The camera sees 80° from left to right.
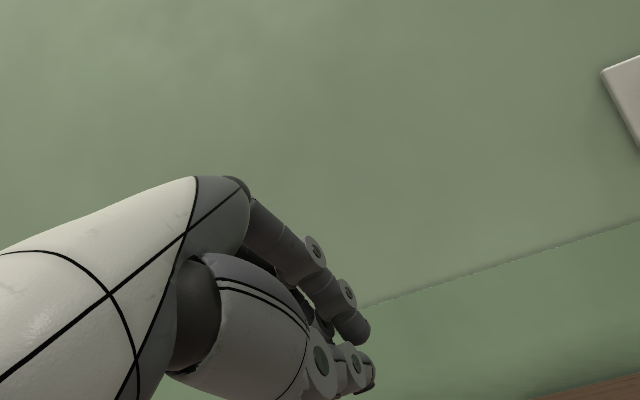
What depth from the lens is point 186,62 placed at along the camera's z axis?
0.424 m

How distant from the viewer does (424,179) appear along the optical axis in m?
0.344

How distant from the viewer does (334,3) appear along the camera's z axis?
0.387 metres

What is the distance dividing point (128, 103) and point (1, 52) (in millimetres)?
221

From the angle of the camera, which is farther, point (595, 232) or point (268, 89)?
point (268, 89)

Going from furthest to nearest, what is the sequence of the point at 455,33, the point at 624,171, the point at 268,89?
the point at 268,89 > the point at 455,33 > the point at 624,171

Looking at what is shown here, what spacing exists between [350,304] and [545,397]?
0.217 meters

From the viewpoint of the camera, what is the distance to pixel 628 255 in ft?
0.967

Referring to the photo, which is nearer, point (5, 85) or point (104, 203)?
point (104, 203)

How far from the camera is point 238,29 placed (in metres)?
0.412

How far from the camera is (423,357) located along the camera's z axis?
0.323 metres

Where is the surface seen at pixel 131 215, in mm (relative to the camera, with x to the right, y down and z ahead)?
(-41, 3, 84)

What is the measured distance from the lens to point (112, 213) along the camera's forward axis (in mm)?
83

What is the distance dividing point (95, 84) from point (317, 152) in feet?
0.949

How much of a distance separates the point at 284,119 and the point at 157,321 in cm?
33.3

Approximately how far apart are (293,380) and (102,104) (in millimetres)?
453

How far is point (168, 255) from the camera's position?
0.263ft

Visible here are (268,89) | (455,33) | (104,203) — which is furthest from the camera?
(104,203)

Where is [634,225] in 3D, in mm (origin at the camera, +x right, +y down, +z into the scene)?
(243, 20, 296)

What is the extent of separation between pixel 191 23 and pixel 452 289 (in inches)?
15.28

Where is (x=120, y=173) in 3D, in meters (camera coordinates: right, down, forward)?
(-0.223, -0.030, 0.429)

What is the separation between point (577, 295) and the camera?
0.985ft

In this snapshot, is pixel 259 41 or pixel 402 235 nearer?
pixel 402 235
